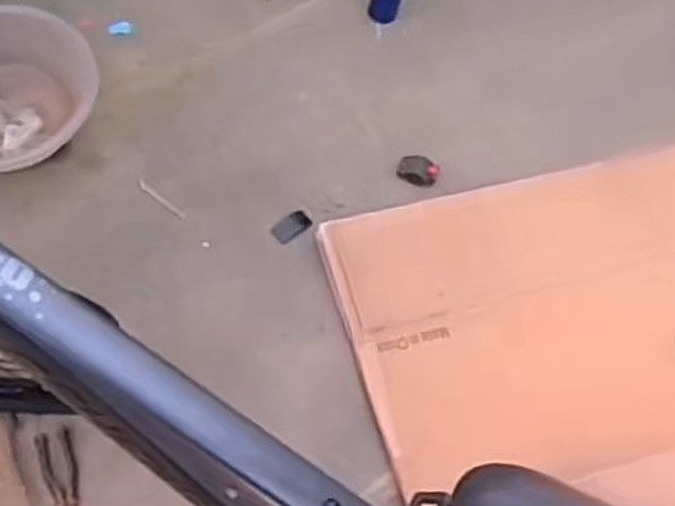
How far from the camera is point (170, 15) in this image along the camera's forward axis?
1.568 metres

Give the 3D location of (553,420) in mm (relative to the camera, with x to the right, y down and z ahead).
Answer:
(335, 261, 1332)

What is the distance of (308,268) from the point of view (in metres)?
1.378

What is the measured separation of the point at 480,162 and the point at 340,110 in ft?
0.878

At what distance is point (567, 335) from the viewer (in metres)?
1.358

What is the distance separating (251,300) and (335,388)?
0.194 meters

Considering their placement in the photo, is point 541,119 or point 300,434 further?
point 541,119

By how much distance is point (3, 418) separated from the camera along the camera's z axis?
1.201 metres

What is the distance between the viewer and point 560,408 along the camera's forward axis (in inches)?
52.70

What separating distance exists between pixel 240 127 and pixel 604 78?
2.891 feet

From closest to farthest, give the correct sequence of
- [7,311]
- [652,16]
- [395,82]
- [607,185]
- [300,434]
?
[7,311] → [300,434] → [607,185] → [395,82] → [652,16]

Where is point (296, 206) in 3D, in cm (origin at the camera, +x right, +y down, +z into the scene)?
(-7.0, -7.9, 142.4)

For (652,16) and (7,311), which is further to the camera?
(652,16)

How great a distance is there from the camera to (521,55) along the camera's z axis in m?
1.648

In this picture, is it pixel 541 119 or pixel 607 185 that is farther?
pixel 541 119

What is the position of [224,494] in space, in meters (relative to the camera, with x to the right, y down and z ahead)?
(-0.101, 0.216, 0.750)

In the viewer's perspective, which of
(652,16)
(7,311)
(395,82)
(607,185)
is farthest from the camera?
(652,16)

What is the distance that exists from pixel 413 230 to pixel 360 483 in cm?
39.8

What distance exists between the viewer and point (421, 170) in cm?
145.4

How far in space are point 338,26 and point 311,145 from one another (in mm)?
272

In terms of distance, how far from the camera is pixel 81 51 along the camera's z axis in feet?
4.662

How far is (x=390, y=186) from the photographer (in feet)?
4.741

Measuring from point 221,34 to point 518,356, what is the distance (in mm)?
795
